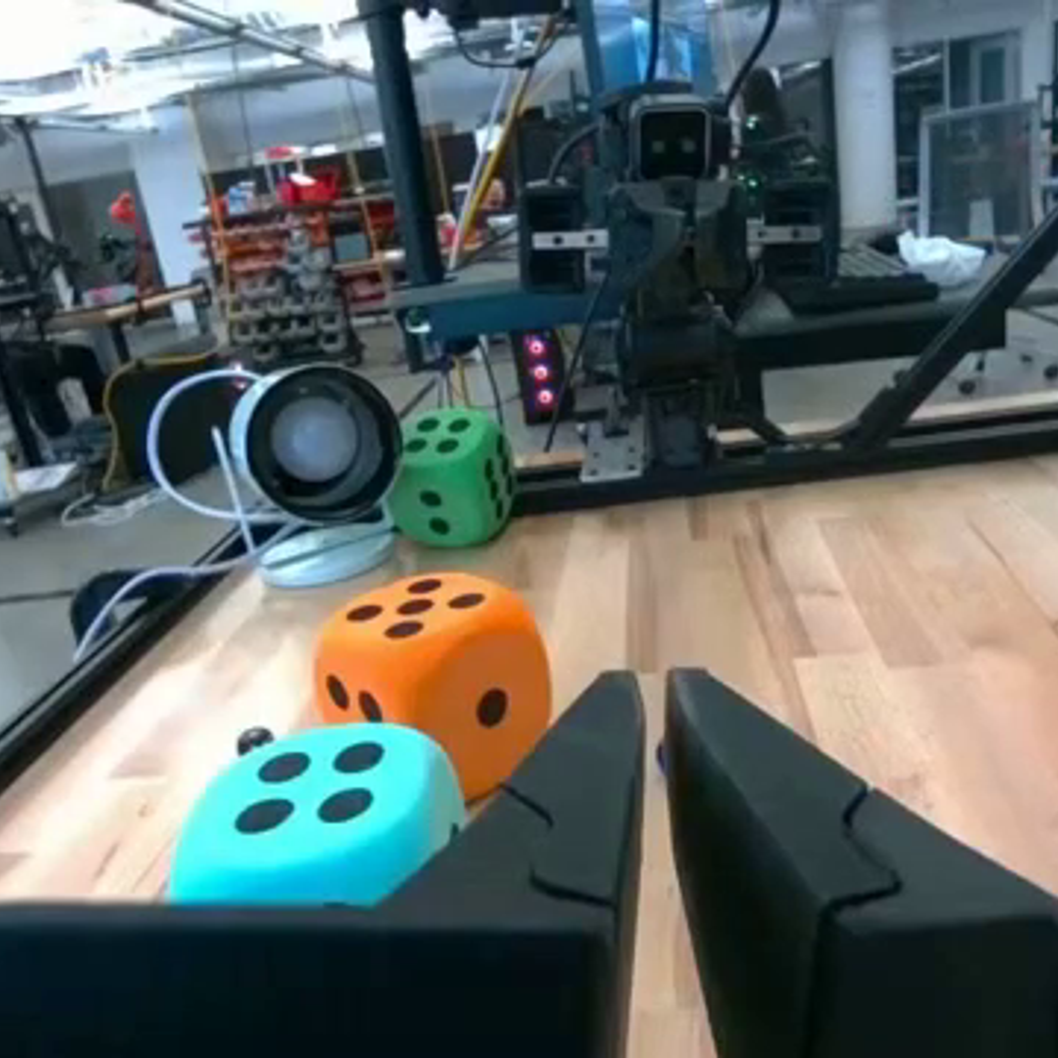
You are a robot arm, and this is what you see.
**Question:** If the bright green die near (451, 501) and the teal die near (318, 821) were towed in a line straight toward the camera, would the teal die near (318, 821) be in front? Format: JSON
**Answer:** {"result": "yes"}

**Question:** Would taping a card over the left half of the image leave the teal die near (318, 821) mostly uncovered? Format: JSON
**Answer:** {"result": "no"}

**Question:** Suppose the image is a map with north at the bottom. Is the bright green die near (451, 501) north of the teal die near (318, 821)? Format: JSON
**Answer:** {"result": "no"}

